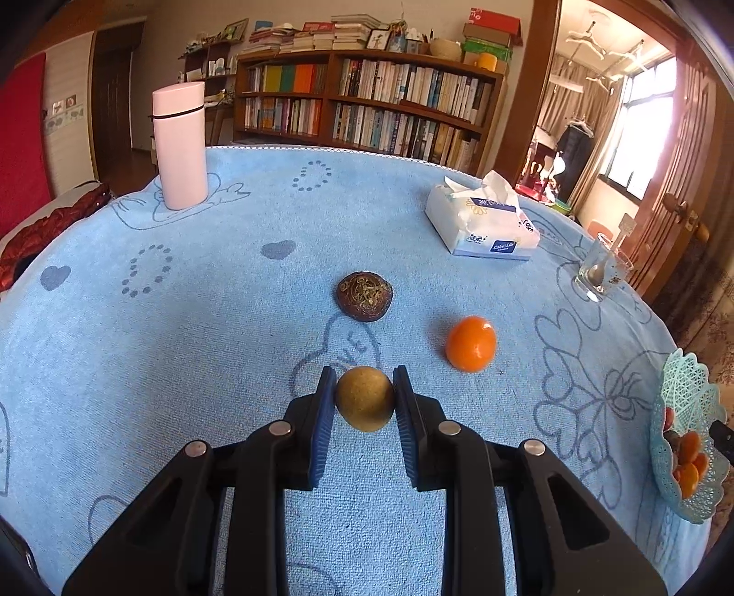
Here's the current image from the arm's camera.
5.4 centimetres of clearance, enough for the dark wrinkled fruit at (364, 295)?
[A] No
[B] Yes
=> [B] Yes
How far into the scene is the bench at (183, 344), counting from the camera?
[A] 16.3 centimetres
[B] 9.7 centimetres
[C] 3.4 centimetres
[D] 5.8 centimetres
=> [A] 16.3 centimetres
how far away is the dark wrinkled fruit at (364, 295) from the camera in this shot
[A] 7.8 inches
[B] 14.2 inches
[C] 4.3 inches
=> [A] 7.8 inches
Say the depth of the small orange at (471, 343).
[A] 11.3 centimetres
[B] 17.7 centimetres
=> [B] 17.7 centimetres
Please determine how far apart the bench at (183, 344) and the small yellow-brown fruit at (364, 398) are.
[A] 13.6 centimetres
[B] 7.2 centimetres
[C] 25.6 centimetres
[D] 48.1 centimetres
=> [A] 13.6 centimetres
